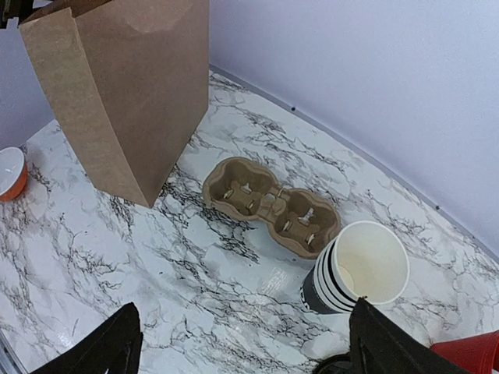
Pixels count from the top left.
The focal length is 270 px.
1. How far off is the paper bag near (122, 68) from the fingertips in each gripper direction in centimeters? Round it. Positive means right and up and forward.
[-13, +9, +21]
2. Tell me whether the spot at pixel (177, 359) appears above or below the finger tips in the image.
below
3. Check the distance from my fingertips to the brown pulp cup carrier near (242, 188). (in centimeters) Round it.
36
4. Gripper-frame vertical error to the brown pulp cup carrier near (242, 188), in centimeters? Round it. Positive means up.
-12
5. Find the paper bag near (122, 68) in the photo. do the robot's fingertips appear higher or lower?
lower
